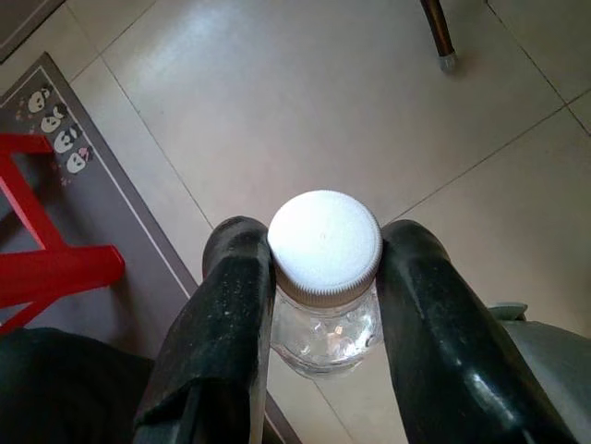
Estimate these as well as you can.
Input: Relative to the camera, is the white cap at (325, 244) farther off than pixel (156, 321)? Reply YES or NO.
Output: NO
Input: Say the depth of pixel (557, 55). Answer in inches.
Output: 22.2 in
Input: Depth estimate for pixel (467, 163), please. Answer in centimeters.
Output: 59.1 cm
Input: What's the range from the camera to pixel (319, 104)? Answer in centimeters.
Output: 63.8 cm
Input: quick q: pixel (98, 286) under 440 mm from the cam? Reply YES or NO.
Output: NO
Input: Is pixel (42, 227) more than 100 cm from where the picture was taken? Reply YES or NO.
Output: NO
